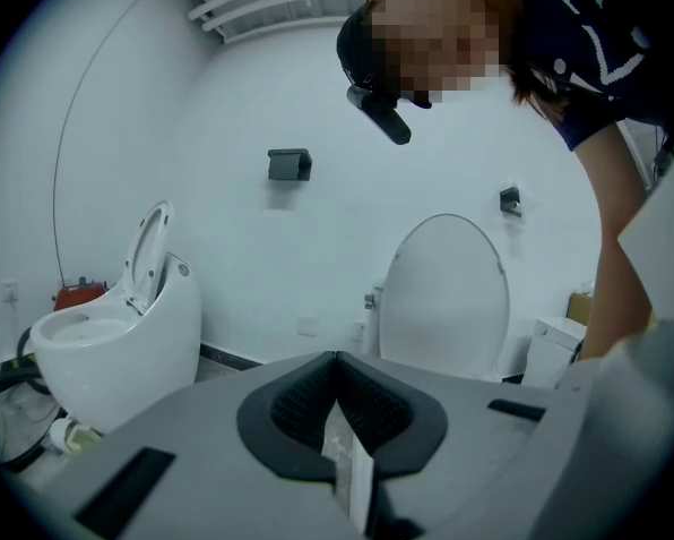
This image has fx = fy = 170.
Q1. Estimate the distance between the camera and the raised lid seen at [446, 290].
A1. Around 39.0 centimeters

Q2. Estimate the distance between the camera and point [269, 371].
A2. Around 7.9 centimeters

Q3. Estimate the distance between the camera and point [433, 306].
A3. Around 38.8 centimeters

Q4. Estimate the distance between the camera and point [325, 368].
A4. Around 9.5 centimeters

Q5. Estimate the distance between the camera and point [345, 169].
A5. Around 73.0 centimeters

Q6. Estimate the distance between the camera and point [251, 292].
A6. Around 79.5 centimeters

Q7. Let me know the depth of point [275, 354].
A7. Around 79.9 centimeters

